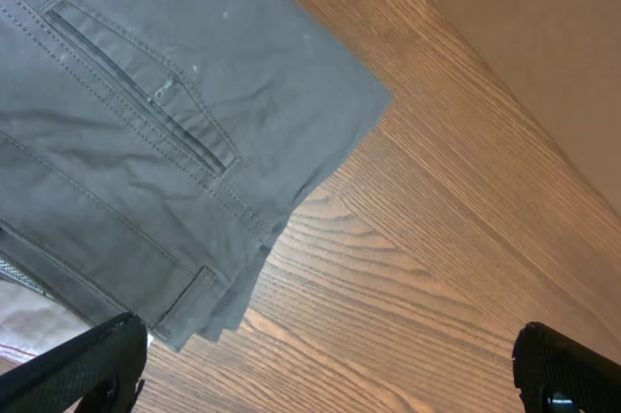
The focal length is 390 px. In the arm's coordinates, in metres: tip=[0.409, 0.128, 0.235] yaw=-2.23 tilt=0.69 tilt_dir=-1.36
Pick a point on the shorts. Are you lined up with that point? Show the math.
Shorts: pixel (127, 137)
Spot straight below the gripper: (205, 263)
Error right in the picture: about -0.045 m
Error up in the picture: about 0.076 m
Picture right, in the arm's axes = (cos(yaw), sin(yaw)) = (cos(-2.23), sin(-2.23)) = (-0.612, -0.790)
Picture up, in the arm's axes = (-sin(yaw), cos(yaw)) = (0.790, -0.612)
Move = error right * picture right + error up * picture up = -0.045 * (-0.612, -0.790) + 0.076 * (0.790, -0.612) = (0.088, -0.011) m
Goal = tip + move = (0.409, 0.128) + (0.088, -0.011) = (0.497, 0.117) m
Length of the move = sqrt(0.088^2 + (-0.011)^2) = 0.089 m
Lined up (within 0.02 m)? 0.089 >= 0.02, so no
